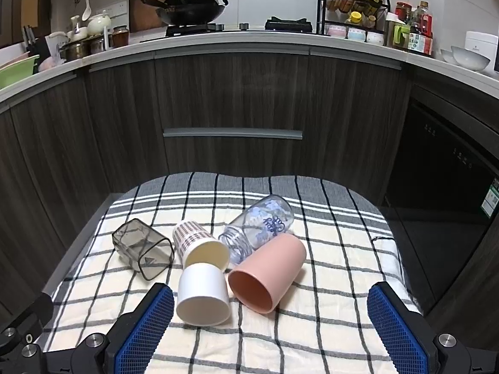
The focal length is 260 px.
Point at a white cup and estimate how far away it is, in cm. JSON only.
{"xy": [203, 293], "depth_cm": 28.4}
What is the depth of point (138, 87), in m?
0.89
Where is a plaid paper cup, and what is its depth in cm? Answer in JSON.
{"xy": [198, 242], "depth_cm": 34.8}
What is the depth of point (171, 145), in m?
1.05
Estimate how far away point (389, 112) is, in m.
0.91
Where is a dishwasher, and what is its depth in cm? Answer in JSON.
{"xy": [450, 176], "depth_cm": 60.5}
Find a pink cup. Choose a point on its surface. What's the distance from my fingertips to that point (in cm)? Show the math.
Where the fingertips would meet: pixel (273, 285), depth: about 12.9 cm
Pink cup: pixel (269, 272), depth: about 31.5 cm
Ahead = object depth - fingertip depth = 31.5 - 12.9 = 18.6 cm
Right of the fingertips: about -0.4 cm
Down from the fingertips: about 3.5 cm
Total distance = sqrt(ahead^2 + right^2 + down^2) = sqrt(18.6^2 + (-0.4)^2 + 3.5^2) = 18.9 cm
